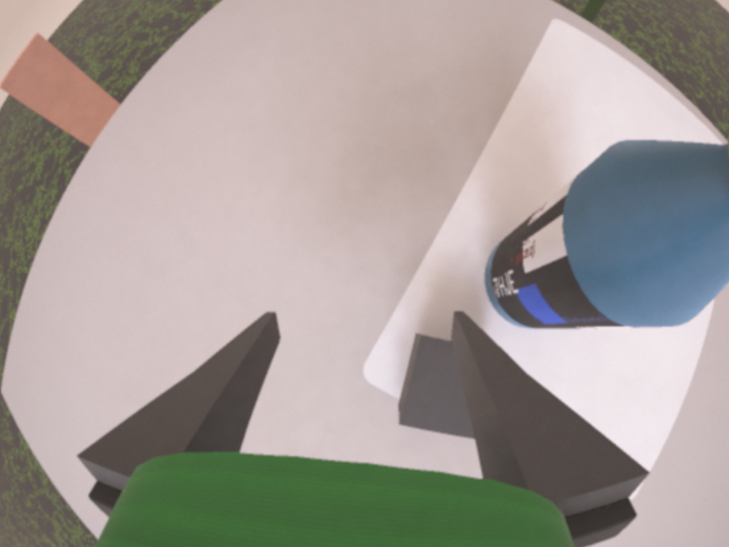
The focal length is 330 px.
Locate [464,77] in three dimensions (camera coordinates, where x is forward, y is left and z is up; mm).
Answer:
(226, -77, 158)

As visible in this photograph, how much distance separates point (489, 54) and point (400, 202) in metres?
0.16

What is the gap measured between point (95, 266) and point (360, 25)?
1.052 ft

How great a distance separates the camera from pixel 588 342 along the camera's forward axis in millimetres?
186

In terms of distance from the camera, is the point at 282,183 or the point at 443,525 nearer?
the point at 443,525

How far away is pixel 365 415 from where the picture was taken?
19.4cm

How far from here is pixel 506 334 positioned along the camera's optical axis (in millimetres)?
194

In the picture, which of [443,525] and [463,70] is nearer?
[443,525]

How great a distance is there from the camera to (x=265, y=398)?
202 millimetres

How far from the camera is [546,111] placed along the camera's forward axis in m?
0.21

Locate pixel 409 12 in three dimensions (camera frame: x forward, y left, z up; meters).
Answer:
(0.244, -0.037, 0.245)

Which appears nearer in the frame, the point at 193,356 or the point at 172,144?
the point at 193,356

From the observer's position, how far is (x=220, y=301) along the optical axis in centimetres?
21.5

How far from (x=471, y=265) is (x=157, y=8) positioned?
8.468ft

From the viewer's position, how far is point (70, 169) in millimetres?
1242

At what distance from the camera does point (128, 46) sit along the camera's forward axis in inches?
53.75

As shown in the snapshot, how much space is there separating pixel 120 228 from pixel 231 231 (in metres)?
0.12
